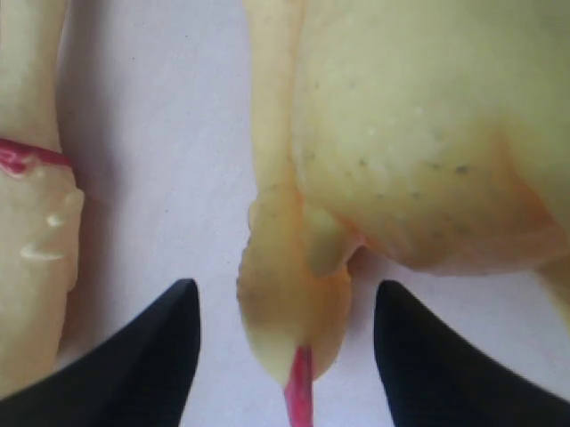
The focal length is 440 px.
[request] Which sits closer to the camera, pixel (x=40, y=245) or pixel (x=290, y=248), in this frame? Answer in JSON.
[reply] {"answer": "pixel (x=290, y=248)"}
[request] What's the camera depth reading for pixel (x=305, y=120), in mm? Answer in JSON.
[reply] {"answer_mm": 103}
[request] How far apart are pixel (x=160, y=84) and pixel (x=245, y=33) in real space, point to point, in mm? Answer in JSON.
[reply] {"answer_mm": 47}
[request] Which would the camera see as farther away: pixel (x=149, y=92) or pixel (x=16, y=334)? Answer in JSON.
[reply] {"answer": "pixel (x=149, y=92)"}
